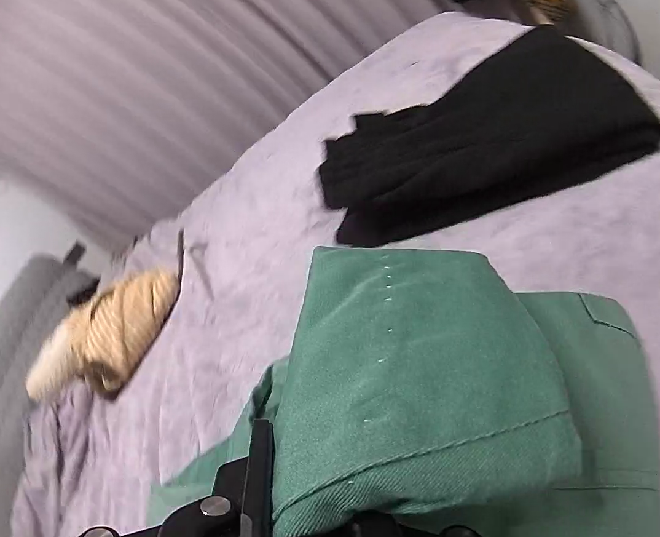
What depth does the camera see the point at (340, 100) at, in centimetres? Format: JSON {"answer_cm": 104.5}
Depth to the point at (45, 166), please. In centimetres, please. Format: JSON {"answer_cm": 165.5}
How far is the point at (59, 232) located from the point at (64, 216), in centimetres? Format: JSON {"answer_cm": 15.0}
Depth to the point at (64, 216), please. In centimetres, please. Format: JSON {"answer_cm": 194.6}
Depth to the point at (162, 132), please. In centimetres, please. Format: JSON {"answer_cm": 160.5}
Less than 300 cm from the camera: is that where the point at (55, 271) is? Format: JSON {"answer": true}
